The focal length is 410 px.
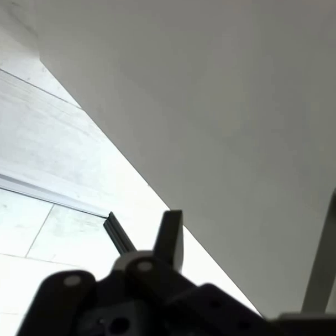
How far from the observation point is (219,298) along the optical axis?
91mm

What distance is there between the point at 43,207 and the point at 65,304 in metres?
1.19

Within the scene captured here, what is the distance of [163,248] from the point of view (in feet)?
0.42

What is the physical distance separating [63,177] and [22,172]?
0.370 feet

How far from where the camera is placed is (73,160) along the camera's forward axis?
1216mm

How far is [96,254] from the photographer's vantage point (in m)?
1.40

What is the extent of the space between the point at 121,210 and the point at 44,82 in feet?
1.60

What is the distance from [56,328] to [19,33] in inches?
40.40

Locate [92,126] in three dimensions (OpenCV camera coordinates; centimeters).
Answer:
(-21.2, -11.8, 119.6)

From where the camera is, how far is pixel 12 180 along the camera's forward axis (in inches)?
45.18

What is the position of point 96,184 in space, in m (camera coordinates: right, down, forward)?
(-0.218, 0.051, 1.288)

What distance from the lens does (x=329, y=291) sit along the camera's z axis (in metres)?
0.15

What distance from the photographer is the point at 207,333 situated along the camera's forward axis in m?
0.08

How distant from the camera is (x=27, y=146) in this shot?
44.64 inches

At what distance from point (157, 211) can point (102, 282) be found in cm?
133.7

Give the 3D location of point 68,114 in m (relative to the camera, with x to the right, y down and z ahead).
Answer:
(-0.266, -0.145, 1.144)

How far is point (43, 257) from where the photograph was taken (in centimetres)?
130.9
